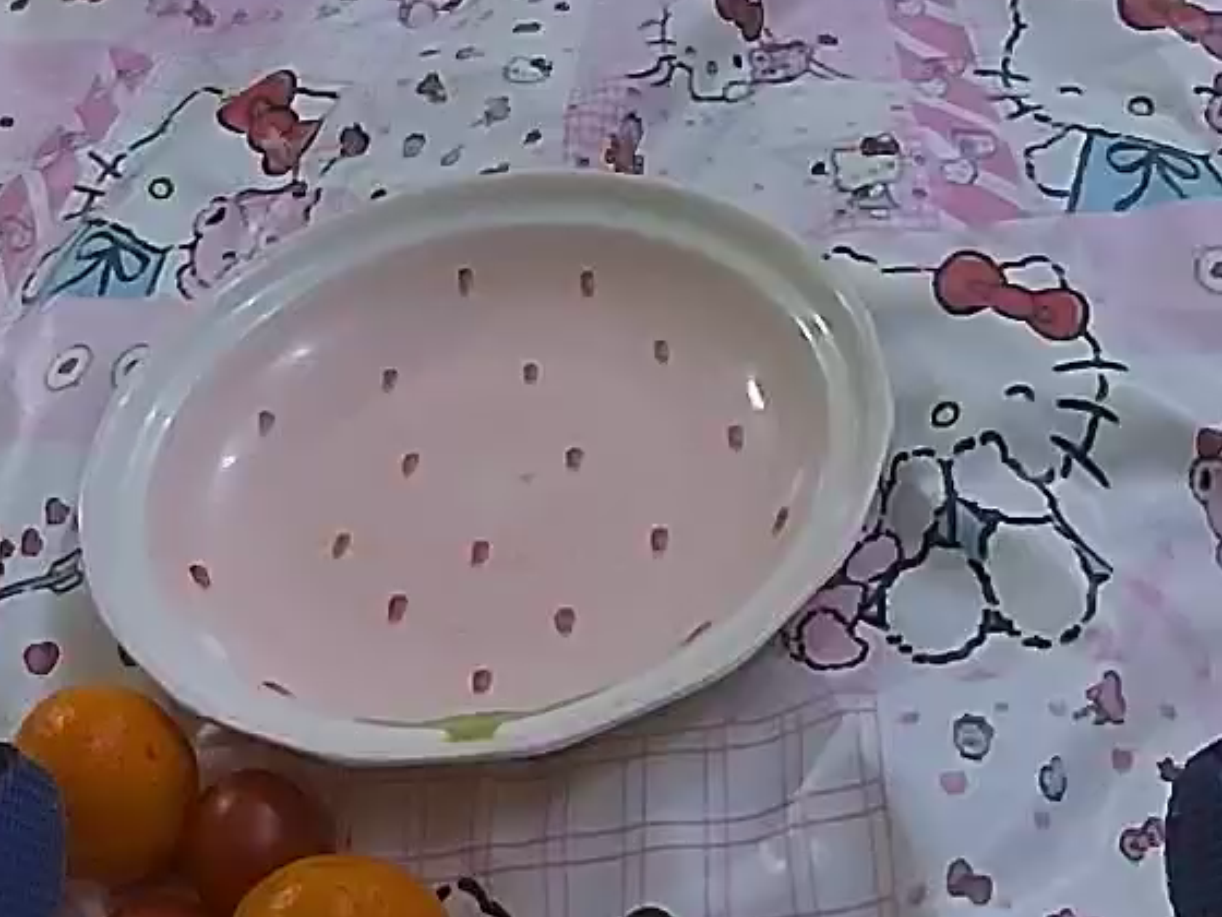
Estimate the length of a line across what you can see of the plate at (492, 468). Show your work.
Actual span: about 19.6 cm
Opposite edges: (84, 504), (888, 431)
Span in the image = sqrt((888 - 84)^2 + (504 - 431)^2) = 807 px
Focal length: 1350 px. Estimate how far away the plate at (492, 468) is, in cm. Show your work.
Depth = focal length * actual span / span in the image = 1350 * 19.6 / 807 = 32.8 cm
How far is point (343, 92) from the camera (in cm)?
47.7
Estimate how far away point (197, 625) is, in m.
0.298
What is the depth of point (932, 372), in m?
0.327
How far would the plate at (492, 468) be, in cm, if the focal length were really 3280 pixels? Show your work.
Depth = focal length * actual span / span in the image = 3280 * 19.6 / 807 = 79.7 cm
